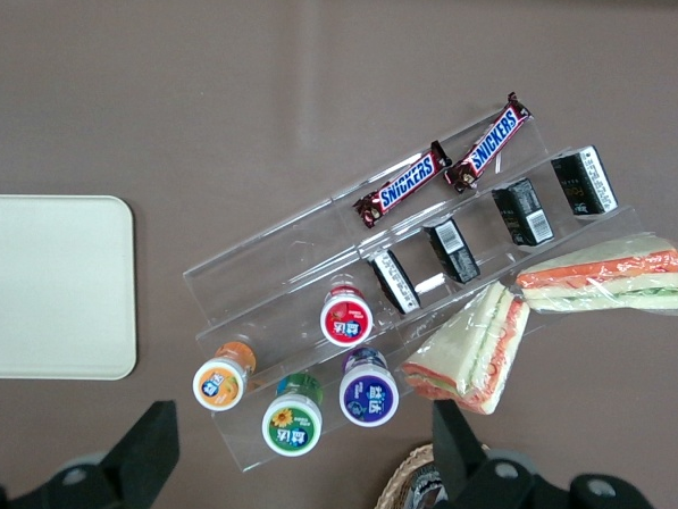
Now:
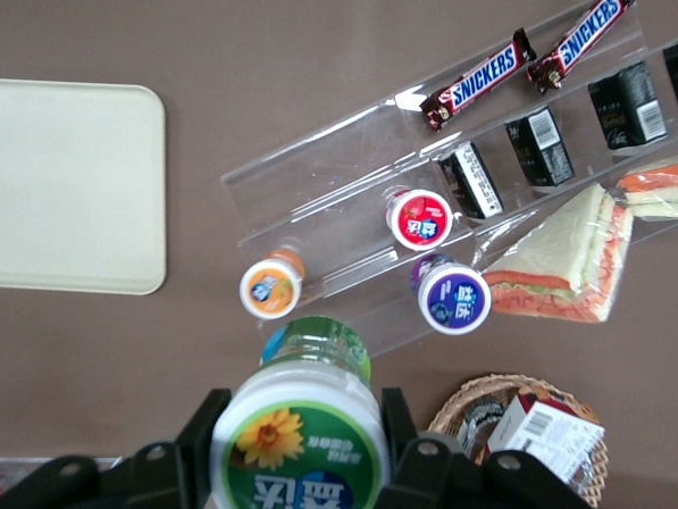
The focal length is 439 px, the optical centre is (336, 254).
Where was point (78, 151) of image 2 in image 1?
[56, 253]
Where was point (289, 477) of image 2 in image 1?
out of view
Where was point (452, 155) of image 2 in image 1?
[373, 260]
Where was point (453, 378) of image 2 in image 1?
[405, 444]
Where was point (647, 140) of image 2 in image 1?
[538, 242]
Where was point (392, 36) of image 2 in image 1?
[329, 146]
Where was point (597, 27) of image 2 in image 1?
[501, 138]
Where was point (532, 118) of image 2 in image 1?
[438, 228]
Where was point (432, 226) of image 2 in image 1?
[355, 326]
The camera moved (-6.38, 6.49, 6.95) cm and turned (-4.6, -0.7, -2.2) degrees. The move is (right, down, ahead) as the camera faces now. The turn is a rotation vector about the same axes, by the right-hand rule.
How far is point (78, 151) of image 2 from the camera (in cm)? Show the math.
In image 1: (56, 253)
Lens distortion: small
Without the rotation = (56, 253) rotated by (4.6, 0.7, 2.2) degrees = (63, 207)
Shift in y = 207 − 151 = 56 px
Pixels from centre = 207 − 254 = -47 px
Depth = (focal length × move down − pixels from centre × move ahead) ÷ shift = (439 × 6.49 − (-47) × 6.95) ÷ 56 = (2849.11 − (-326.65)) ÷ 56 = 3175.76 ÷ 56 = 56.7 cm
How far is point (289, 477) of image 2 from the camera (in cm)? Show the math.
In image 1: out of view, so can't triangulate
Depth ≈ 12.8 cm
